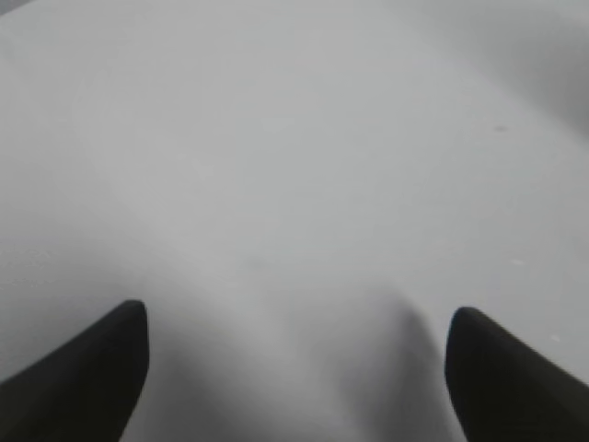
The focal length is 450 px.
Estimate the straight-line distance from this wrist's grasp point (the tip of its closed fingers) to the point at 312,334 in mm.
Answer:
21

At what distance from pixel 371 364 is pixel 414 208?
2.27 inches

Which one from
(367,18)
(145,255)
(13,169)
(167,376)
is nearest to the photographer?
(167,376)

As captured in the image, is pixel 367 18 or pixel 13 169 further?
pixel 367 18

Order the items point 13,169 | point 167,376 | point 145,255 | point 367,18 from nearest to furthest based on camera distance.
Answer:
1. point 167,376
2. point 145,255
3. point 13,169
4. point 367,18

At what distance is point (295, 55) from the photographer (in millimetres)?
208

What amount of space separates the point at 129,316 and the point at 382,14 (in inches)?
7.25

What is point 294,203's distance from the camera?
0.544 feet

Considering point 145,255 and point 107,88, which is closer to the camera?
point 145,255

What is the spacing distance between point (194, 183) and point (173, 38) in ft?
0.284

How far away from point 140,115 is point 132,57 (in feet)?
0.123

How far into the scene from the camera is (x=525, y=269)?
14.9cm

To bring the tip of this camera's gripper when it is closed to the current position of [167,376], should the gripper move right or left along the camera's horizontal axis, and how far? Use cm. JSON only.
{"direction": "left", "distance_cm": 4.0}

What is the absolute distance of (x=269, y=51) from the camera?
0.210 metres

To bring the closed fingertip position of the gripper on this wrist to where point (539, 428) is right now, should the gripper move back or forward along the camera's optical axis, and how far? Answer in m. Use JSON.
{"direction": "back", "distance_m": 0.040}

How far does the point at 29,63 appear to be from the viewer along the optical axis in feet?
0.693

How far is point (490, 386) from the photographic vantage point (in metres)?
0.098

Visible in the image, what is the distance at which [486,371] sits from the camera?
3.91 inches

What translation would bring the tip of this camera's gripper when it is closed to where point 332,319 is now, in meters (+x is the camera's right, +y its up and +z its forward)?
(0.009, -0.001, 0.023)

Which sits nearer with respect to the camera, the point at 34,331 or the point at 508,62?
the point at 34,331

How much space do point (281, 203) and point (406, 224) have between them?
45 millimetres

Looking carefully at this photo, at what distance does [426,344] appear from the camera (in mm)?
138

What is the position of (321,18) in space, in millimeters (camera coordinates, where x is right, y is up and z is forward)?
(13, 91, 221)

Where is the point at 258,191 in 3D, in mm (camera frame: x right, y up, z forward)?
(-14, 6, 169)

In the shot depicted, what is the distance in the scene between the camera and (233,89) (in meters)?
0.198

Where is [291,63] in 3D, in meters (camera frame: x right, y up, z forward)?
(-0.001, 0.065, 0.205)

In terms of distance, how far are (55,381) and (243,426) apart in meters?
0.063
